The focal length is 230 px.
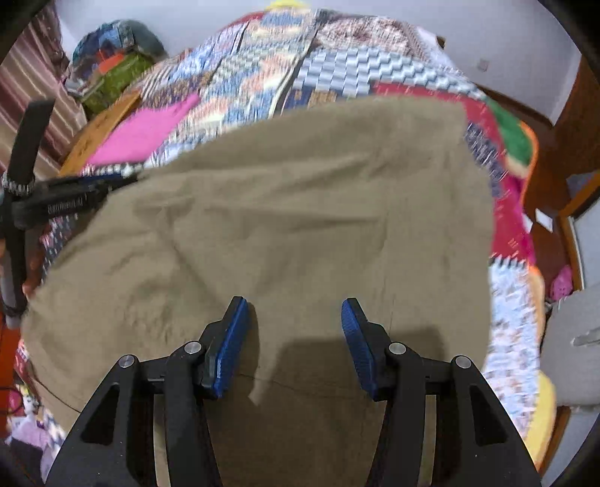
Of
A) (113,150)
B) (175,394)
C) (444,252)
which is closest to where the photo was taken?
(175,394)

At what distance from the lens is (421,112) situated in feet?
0.467

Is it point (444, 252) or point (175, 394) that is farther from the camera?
point (444, 252)

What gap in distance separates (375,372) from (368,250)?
78 mm

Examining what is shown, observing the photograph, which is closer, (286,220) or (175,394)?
(175,394)

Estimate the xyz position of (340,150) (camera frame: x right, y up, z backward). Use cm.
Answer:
(3.3, 7.0, -15.2)

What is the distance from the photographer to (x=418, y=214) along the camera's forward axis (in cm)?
13.3

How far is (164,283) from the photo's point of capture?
0.142 metres

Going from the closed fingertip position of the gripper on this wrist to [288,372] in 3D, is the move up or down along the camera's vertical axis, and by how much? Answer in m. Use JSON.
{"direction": "down", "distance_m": 0.029}

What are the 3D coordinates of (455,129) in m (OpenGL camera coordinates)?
(0.130, 0.096, -0.134)

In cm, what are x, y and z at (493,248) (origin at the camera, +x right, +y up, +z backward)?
(13.8, 0.0, -11.6)

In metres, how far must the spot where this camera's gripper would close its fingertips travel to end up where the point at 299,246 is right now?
0.039

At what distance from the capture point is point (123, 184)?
0.181 metres

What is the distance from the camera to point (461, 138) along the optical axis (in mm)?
132

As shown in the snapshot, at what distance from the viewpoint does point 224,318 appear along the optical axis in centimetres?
9.6

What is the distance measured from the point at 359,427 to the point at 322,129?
0.638 feet

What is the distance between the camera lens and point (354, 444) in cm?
8.7

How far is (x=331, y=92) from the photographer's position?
0.652 ft

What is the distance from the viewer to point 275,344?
11.7cm

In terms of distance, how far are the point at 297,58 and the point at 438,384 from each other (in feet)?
1.141

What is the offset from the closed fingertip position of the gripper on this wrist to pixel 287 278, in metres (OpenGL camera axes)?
(-0.004, 0.020, -0.003)

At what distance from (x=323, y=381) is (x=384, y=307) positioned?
5.2 centimetres

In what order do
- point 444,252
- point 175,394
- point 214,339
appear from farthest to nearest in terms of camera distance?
1. point 444,252
2. point 214,339
3. point 175,394

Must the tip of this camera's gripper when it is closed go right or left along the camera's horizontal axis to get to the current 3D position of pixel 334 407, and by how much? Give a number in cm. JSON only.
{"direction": "right", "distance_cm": 2.0}

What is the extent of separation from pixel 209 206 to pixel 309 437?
161 millimetres

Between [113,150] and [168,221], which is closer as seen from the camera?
[168,221]

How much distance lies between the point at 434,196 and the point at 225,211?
0.144m
